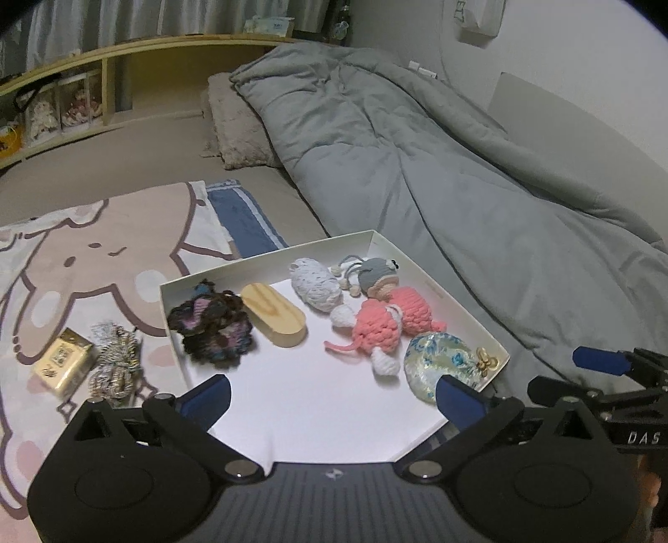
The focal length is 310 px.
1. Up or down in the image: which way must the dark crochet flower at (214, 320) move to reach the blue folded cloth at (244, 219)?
up
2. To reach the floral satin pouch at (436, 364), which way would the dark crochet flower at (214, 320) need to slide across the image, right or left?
right
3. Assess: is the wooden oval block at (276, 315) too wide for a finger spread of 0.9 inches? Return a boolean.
true
